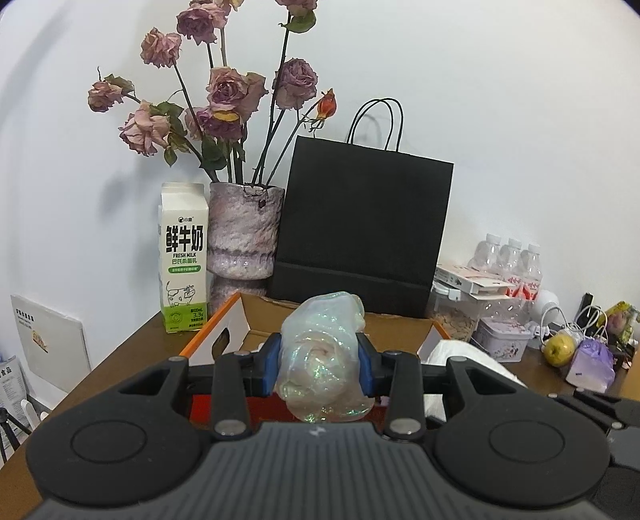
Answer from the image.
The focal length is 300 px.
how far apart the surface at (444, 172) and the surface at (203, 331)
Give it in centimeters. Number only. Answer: 40.4
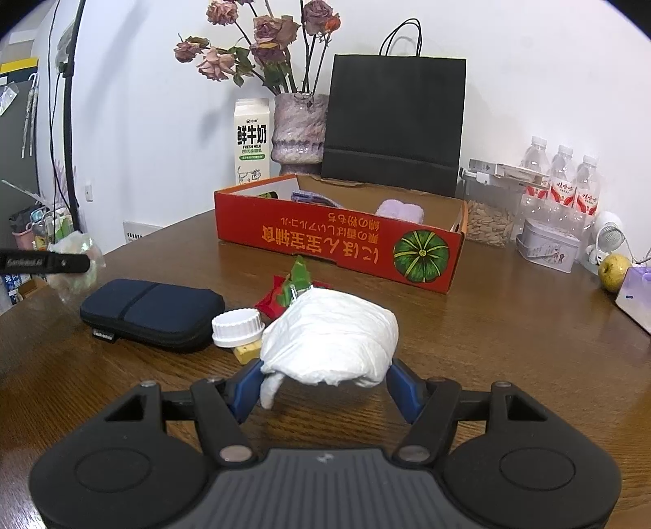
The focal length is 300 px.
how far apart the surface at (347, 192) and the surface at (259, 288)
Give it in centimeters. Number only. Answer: 31.5
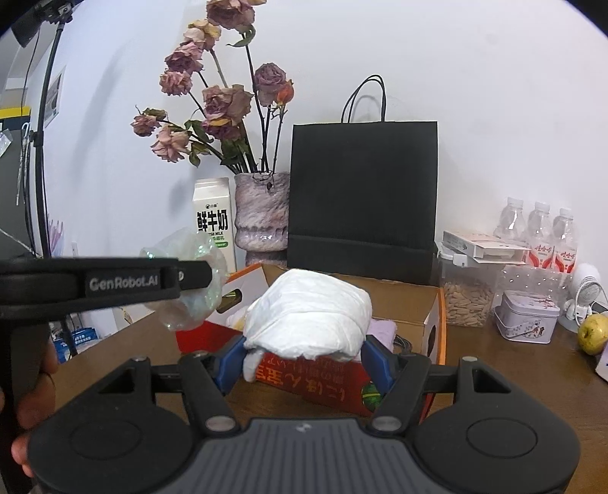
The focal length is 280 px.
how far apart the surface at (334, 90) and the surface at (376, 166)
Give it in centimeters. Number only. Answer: 23.1
